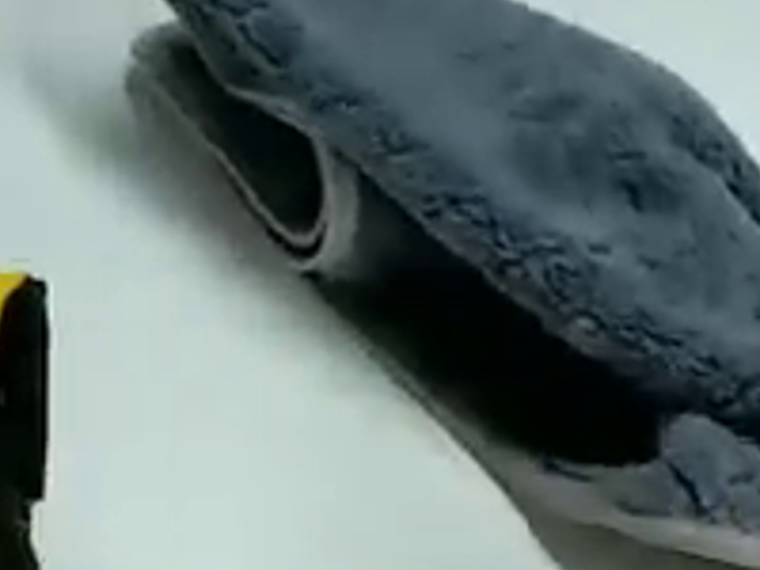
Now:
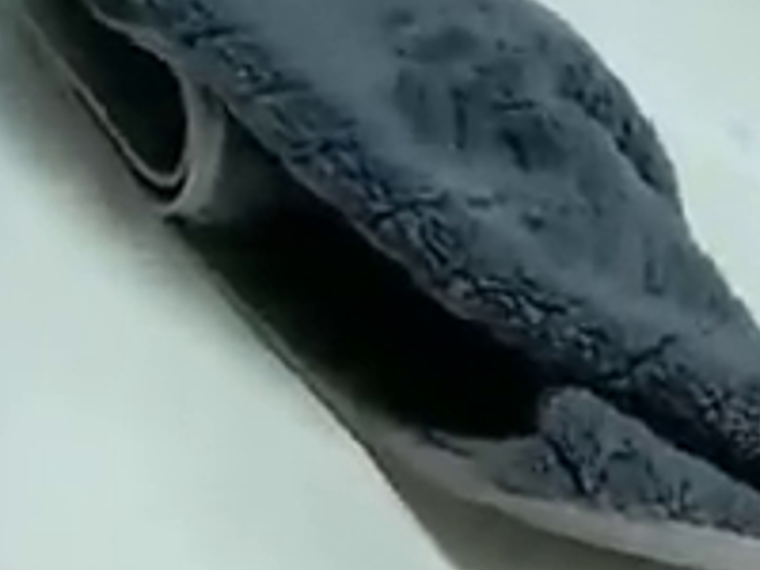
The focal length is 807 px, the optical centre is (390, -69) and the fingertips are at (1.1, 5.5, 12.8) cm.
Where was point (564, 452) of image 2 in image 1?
[682, 473]
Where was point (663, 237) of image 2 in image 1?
out of view
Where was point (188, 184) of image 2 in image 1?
[325, 242]
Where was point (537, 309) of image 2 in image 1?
[655, 342]
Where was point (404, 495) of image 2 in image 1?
[531, 522]
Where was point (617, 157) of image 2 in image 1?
[728, 199]
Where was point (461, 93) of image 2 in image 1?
[576, 147]
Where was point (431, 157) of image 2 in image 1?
[552, 206]
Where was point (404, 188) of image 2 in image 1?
[528, 235]
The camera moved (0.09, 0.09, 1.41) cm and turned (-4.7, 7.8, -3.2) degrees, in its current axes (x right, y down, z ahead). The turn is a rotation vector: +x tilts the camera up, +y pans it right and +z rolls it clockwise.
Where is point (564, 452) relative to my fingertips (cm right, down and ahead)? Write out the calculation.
Same point in image 1: (682, 473)
Lens distortion: too large to triangulate
Depth by eye ≈ 13.0 cm
Right of the camera ≈ 3.4 cm
Down from the camera ≈ 10.1 cm
Offset = (right, down, depth) - fingertips = (3.4, 10.1, 13.0) - (1.1, 5.5, 12.8) = (2.3, 4.6, 0.2) cm
Between the fingers? no
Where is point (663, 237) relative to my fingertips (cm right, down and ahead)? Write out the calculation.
Same point in image 1: out of view, so can't triangulate
Depth by eye ≈ 18.5 cm
Right of the camera ≈ 6.9 cm
Down from the camera ≈ 7.7 cm
Offset = (right, down, depth) - fingertips = (6.9, 7.7, 18.5) - (1.1, 5.5, 12.8) = (5.8, 2.2, 5.7) cm
Between the fingers? no
